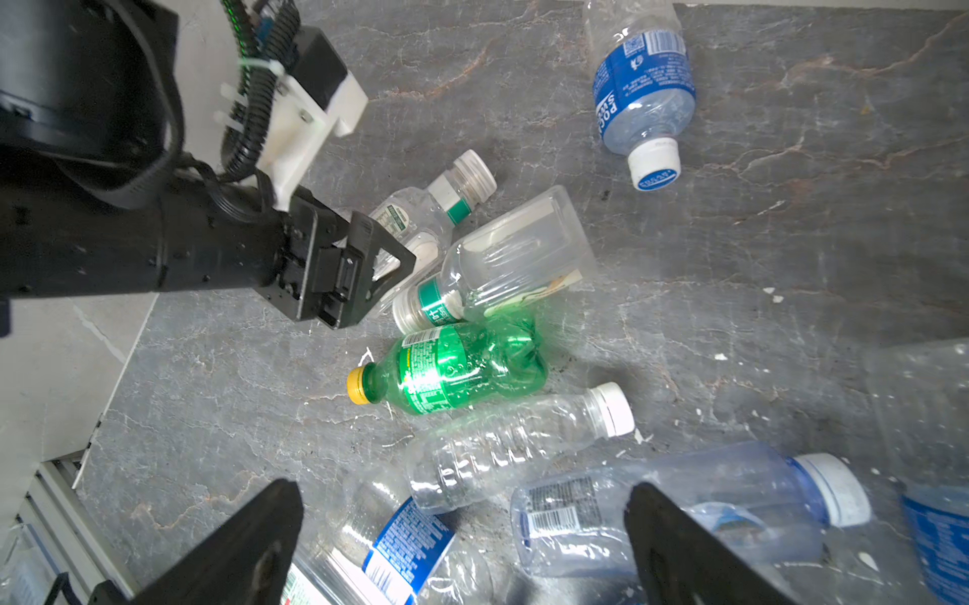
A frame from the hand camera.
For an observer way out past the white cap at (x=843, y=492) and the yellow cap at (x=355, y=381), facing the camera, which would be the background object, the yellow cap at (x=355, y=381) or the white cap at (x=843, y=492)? The white cap
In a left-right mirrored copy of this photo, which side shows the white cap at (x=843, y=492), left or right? Left
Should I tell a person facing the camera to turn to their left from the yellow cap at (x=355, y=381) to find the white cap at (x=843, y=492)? Yes
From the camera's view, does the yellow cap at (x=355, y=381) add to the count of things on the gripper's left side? Yes
